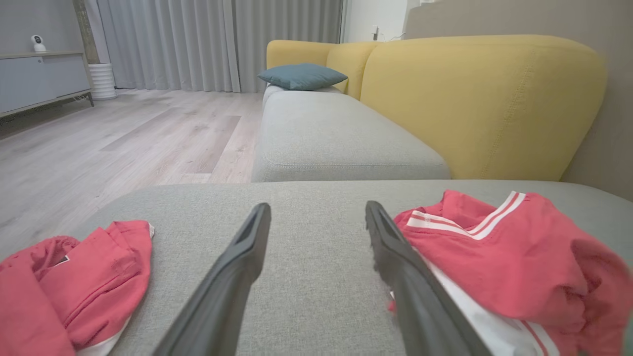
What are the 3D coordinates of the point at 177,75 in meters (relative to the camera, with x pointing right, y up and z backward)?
(-1.905, 1.548, -3.243)

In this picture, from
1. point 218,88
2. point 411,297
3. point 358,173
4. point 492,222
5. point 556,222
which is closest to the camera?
point 411,297

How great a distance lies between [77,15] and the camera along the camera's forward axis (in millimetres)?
2235

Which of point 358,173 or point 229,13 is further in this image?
point 229,13

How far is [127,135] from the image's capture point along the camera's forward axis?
1.655 metres

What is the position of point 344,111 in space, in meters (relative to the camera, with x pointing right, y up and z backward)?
(0.121, 0.328, -1.029)

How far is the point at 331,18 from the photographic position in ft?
10.505

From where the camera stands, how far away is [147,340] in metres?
0.192

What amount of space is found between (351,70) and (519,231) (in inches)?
67.80

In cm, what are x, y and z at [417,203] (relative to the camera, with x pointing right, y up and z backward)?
(16.4, -2.4, -39.3)

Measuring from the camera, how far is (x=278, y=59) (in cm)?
261.6

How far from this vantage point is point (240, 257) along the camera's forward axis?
7.6 cm

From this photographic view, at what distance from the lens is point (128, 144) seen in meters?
1.516

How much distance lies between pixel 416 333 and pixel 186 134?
1.993m

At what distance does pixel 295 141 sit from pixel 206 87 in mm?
3306

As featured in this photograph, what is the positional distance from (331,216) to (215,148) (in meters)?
1.404

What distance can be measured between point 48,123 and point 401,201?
267.2cm

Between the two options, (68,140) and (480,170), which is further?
(68,140)

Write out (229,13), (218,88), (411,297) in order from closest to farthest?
(411,297) → (229,13) → (218,88)

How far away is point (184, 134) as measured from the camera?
5.716 ft

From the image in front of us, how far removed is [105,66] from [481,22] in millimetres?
3345

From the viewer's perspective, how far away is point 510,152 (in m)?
0.616

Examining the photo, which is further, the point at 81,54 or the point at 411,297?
the point at 81,54
